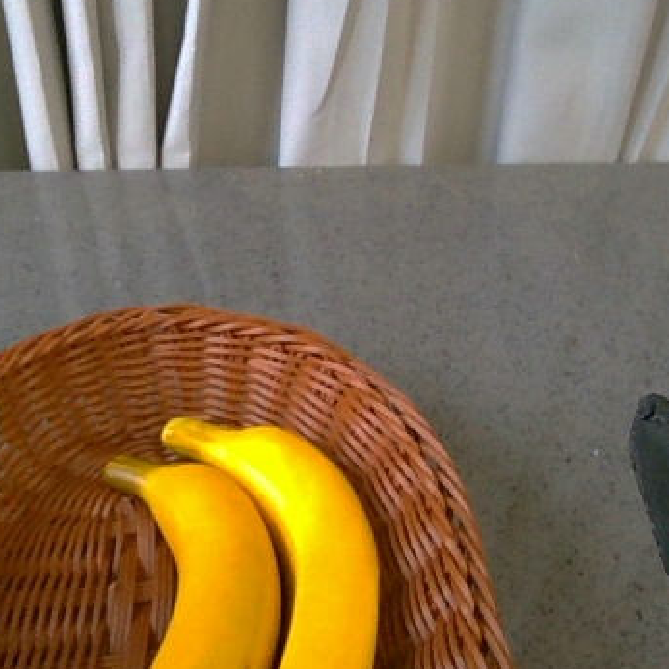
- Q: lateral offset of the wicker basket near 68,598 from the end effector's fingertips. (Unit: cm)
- 8.4 cm left or so.
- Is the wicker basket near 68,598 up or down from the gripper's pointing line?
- Shift down.
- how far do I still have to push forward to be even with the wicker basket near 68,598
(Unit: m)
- Roughly 0.123 m ahead of the tips.
